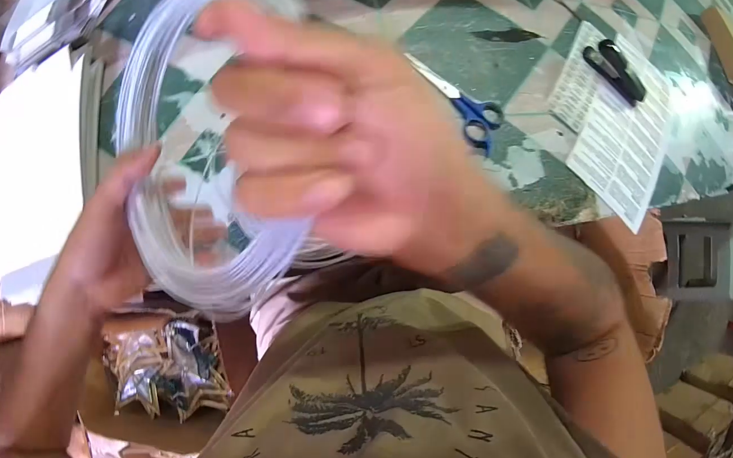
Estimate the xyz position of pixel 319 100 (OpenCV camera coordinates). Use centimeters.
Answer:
(-1.5, -4.1, 10.6)

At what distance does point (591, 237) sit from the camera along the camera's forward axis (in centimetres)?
96.7

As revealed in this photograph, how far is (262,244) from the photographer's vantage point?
134 millimetres

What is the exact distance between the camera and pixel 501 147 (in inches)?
16.43

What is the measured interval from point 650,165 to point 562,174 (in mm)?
193

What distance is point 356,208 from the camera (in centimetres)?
14.6

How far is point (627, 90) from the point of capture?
39.2 cm

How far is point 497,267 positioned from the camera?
7.22 inches

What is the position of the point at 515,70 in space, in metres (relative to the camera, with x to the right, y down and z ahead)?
(0.215, -0.226, 0.426)

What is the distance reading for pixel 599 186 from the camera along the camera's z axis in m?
0.409

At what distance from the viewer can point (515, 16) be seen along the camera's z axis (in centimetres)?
42.7

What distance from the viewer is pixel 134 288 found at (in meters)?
0.220

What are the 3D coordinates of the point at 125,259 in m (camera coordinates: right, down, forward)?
(-0.174, 0.021, 0.206)
